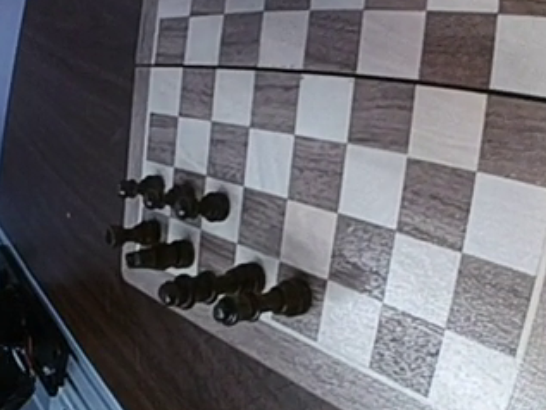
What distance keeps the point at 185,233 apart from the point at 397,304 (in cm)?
14.3

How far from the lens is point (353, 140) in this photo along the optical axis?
244mm

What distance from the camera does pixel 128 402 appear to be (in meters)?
0.43

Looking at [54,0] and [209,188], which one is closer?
[209,188]

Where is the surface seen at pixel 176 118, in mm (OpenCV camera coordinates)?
(-55, -51, 333)

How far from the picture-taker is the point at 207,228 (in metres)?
0.32

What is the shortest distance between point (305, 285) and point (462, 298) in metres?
0.08

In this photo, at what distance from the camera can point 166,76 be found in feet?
1.11

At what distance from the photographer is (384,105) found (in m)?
0.23

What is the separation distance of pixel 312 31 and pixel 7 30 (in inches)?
18.70

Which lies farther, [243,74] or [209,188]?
[209,188]

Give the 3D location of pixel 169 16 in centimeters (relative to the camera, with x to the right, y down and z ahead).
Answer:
(-5.9, -11.4, 33.5)

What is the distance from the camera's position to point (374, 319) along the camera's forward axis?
0.783 ft

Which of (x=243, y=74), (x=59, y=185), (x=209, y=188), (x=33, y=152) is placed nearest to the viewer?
(x=243, y=74)

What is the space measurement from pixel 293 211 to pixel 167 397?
0.649ft

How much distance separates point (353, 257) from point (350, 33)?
3.74 inches

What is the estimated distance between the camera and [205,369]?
1.182 feet

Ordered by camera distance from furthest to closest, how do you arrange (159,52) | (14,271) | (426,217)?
(14,271) → (159,52) → (426,217)

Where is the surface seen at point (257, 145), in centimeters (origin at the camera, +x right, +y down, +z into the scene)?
(-0.7, -2.9, 28.6)

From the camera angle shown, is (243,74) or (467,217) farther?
(243,74)

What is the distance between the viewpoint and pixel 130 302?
1.391ft

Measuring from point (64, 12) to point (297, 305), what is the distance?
38.5cm

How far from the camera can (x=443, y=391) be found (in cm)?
21.4
